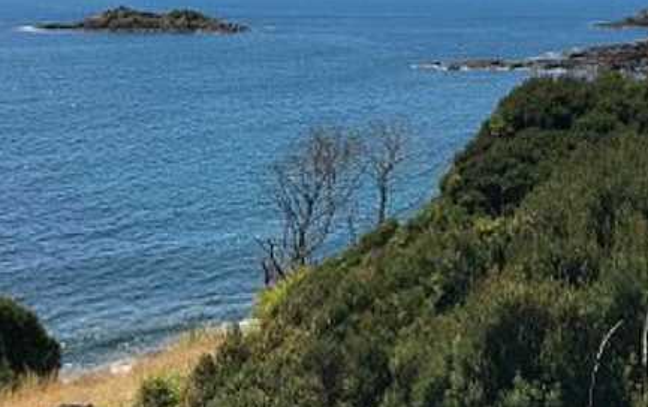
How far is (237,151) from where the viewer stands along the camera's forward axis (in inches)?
2348

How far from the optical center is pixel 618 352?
419 inches

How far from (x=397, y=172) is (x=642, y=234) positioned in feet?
129

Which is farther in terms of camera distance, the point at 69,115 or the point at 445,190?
the point at 69,115

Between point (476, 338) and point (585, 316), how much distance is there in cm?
124

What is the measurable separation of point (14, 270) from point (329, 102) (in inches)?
1803

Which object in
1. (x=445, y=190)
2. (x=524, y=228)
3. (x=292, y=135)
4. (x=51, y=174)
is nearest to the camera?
(x=524, y=228)

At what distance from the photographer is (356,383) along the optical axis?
10691mm

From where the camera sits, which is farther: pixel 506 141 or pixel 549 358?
pixel 506 141

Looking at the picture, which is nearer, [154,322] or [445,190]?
[445,190]

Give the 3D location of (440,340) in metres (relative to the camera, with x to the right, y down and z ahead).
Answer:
(1.24, 1.45, 10.72)

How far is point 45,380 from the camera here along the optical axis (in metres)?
20.7

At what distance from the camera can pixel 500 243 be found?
504 inches

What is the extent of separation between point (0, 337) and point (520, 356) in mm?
14478

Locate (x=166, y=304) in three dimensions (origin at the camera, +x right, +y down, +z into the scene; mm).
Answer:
(-5115, 3283, 33650)

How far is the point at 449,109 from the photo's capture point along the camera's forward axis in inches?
2910

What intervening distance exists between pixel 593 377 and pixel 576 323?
3.55 feet

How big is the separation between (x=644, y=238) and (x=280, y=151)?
4749 cm

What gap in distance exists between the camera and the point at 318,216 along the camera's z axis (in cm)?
3791

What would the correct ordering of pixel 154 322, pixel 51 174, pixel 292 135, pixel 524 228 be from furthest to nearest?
pixel 292 135, pixel 51 174, pixel 154 322, pixel 524 228

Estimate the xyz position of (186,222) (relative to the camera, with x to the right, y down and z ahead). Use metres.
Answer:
(-5.80, 0.77, 43.20)

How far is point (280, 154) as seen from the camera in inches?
2280

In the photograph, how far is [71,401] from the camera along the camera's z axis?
56.7 ft
